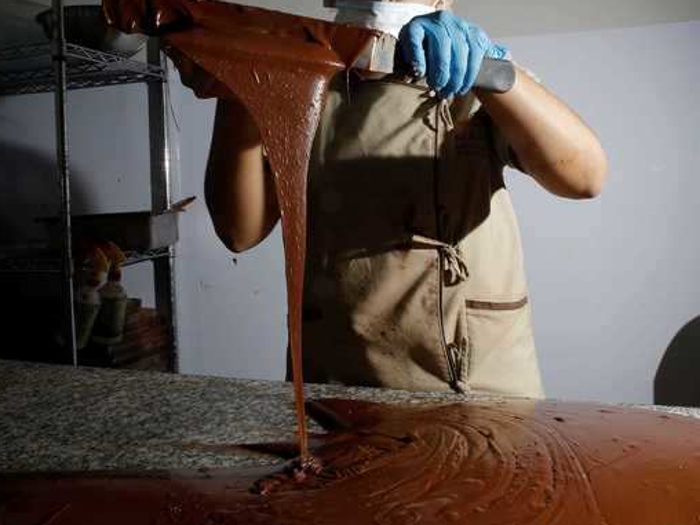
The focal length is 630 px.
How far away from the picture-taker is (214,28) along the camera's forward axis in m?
0.90

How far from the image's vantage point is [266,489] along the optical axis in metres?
0.79

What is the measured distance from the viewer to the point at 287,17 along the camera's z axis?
939 mm

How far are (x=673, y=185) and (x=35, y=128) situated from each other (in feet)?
8.72

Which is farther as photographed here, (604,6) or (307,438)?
(604,6)

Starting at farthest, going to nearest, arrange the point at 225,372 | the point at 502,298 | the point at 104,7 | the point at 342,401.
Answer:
the point at 225,372, the point at 502,298, the point at 342,401, the point at 104,7

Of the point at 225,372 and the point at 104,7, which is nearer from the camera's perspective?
the point at 104,7

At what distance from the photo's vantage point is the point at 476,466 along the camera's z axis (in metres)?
0.79

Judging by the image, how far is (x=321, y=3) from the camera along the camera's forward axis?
2.40m

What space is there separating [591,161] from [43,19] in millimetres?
2026

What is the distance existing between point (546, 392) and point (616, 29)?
129 centimetres

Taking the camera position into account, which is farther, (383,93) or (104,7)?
(383,93)

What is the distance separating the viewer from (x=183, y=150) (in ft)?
8.76

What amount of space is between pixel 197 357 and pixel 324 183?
153cm

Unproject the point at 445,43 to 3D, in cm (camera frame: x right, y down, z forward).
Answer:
(15, -35, 99)

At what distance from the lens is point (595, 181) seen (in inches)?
49.3

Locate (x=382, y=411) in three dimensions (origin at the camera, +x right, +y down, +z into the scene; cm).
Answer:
(5, 25, 105)

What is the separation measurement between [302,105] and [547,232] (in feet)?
4.93

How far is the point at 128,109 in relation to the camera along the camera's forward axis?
2716mm

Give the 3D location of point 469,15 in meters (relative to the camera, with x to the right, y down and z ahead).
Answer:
(0.43, -0.88, 2.21)

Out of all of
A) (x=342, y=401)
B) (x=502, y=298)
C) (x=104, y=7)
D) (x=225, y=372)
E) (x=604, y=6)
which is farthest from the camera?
(x=225, y=372)

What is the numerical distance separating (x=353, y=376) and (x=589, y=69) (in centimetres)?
144

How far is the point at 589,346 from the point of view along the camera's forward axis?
222 cm
